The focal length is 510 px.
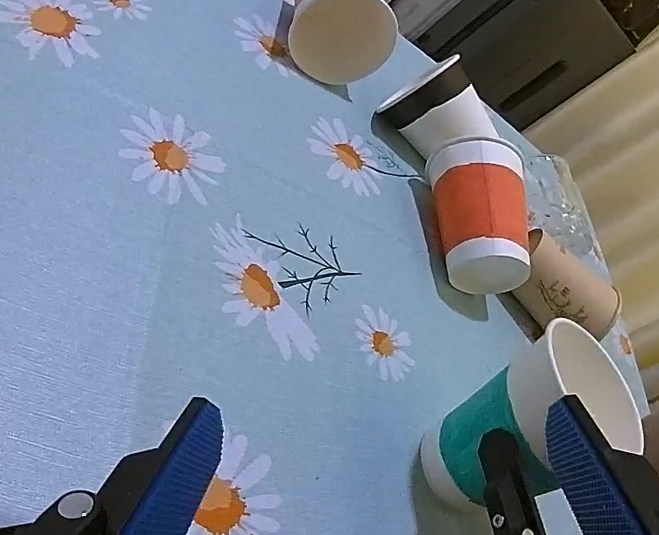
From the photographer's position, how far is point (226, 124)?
0.873 ft

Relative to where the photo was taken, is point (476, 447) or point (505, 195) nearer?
point (476, 447)

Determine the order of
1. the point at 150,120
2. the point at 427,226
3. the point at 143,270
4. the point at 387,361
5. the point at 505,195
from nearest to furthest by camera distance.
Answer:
the point at 143,270 < the point at 150,120 < the point at 387,361 < the point at 505,195 < the point at 427,226

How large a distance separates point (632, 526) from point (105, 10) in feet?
1.032

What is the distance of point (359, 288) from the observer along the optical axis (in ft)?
0.894

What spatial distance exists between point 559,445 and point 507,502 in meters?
0.088

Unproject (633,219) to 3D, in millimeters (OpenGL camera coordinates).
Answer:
(734, 120, -1078)

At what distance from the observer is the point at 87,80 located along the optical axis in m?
0.215

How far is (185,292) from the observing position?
20.3 centimetres

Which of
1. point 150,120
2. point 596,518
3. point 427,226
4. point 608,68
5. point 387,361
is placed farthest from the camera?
point 608,68

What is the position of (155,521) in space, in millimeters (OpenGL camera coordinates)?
(-33, -46, -81)

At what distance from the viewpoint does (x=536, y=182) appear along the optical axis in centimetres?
40.6

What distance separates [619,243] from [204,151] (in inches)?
44.75

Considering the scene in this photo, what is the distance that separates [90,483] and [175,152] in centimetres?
15.4

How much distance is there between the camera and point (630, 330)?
3.237 feet

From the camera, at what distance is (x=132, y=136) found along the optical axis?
22.0 cm

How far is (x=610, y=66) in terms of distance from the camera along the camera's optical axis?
1114 mm

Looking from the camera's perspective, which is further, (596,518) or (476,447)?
(476,447)

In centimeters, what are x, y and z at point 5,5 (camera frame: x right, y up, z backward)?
(-17.1, 13.3, -19.7)

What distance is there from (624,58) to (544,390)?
1279 mm

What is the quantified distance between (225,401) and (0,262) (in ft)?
0.331

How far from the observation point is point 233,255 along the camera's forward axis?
228 mm
